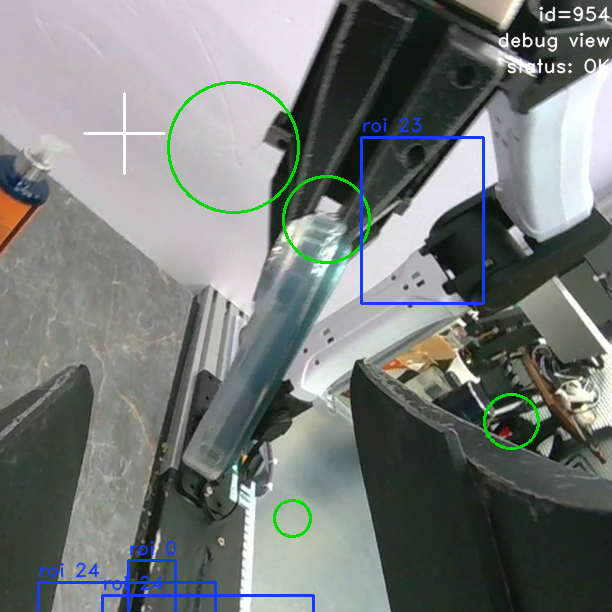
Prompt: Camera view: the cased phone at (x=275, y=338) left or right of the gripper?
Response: Right

